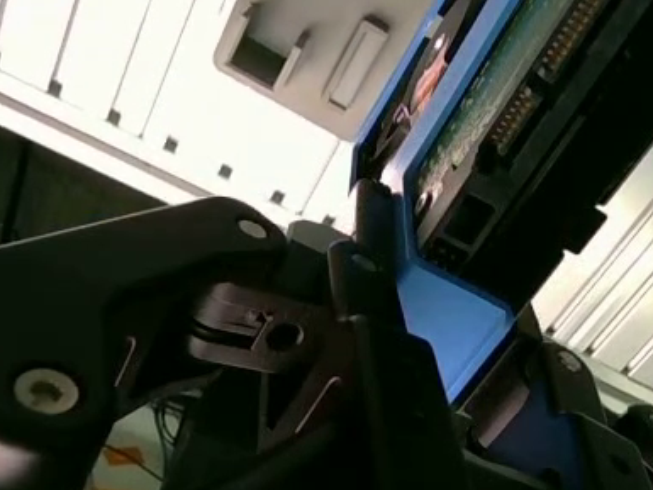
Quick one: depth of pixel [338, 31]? Maybe 0.420 metres.
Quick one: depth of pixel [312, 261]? Maybe 0.120 metres.
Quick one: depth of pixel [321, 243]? Maybe 0.126 metres.
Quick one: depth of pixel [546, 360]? Maybe 0.123 metres.
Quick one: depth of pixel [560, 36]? Maybe 0.116 metres.
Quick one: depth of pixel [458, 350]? Maybe 0.135 metres.
